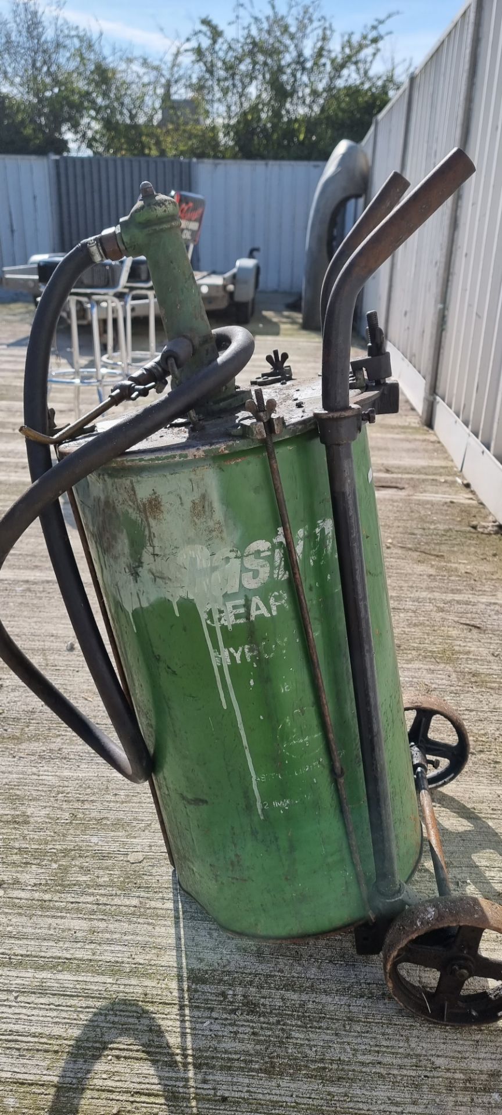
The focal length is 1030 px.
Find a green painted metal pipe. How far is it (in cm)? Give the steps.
Location: (168, 273)
Endpoints: (142, 182), (226, 389)
Apparent span = sqrt((226 - 142)**2 + (389 - 182)**2) = 223 px
Physical span ~ 27.7 cm
Distance from the camera = focal length * physical span / apparent span = 1030 * 27.7 / 223 = 127.9 cm
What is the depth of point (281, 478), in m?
1.216
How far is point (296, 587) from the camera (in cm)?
125.0
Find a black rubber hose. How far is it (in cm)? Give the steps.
Location: (60, 531)
Endpoints: (56, 268), (127, 776)
Apparent span = sqrt((127 - 56)**2 + (776 - 268)**2) = 513 px
Physical span ~ 63.3 cm
Distance from the camera = focal length * physical span / apparent span = 1030 * 63.3 / 513 = 127.1 cm
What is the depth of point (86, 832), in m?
1.749
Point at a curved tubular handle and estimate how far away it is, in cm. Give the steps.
Location: (372, 263)
Endpoints: (322, 404), (454, 147)
Apparent span = sqrt((454 - 322)**2 + (404 - 147)**2) = 289 px
Physical span ~ 32.7 cm
Distance from the camera = focal length * physical span / apparent span = 1030 * 32.7 / 289 = 116.5 cm
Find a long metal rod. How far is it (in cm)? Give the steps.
Location: (346, 494)
Endpoints: (379, 890), (458, 148)
Apparent span = sqrt((458 - 379)**2 + (890 - 148)**2) = 746 px
Physical span ~ 88.6 cm
Distance from the camera = focal length * physical span / apparent span = 1030 * 88.6 / 746 = 122.3 cm
